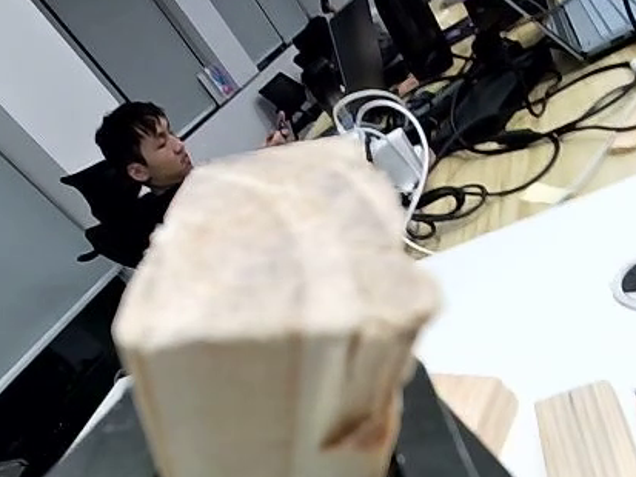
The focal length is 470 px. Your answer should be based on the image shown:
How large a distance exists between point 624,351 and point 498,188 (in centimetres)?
27.4

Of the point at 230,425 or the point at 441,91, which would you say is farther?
the point at 441,91

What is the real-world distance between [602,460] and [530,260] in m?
0.20

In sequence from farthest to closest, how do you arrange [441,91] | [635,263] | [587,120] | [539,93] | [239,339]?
[441,91]
[539,93]
[587,120]
[635,263]
[239,339]

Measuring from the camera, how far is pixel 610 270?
324mm

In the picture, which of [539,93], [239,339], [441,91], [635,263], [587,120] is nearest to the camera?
[239,339]

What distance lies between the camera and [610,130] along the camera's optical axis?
0.46 meters

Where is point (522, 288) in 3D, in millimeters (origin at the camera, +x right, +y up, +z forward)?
(151, -38, 359)

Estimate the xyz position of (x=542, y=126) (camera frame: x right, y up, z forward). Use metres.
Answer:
(0.247, 0.119, 0.566)

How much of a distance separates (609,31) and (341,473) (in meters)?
0.71

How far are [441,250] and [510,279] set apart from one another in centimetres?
11.2

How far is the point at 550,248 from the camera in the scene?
376 millimetres

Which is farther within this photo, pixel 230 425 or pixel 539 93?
pixel 539 93

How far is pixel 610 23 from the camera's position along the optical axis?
64.0cm

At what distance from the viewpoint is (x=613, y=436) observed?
21.1cm

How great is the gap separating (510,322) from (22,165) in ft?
6.09

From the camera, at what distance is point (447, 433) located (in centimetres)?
6.5

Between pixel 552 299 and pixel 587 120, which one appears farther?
pixel 587 120

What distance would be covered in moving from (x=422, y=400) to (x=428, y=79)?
110.8 cm

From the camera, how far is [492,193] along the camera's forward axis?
0.50 m

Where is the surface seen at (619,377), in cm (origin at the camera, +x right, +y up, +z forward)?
(16.2, -7.6, 25.8)

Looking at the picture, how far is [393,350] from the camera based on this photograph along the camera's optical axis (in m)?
0.05

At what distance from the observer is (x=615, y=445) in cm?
20.7
